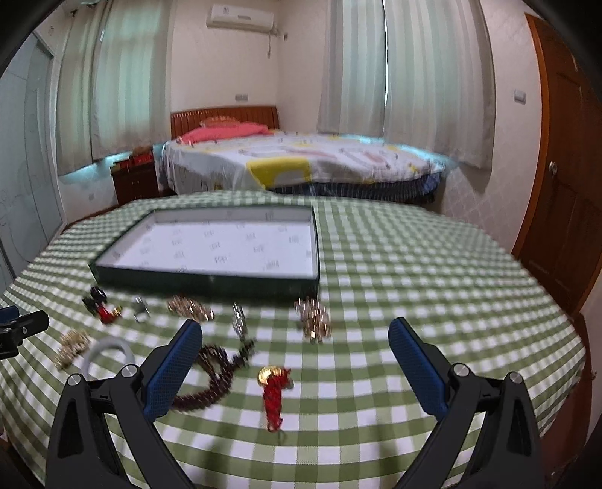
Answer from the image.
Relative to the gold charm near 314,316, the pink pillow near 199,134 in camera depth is farther.
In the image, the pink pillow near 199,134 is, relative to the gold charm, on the left.
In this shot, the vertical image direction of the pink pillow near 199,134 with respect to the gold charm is up.
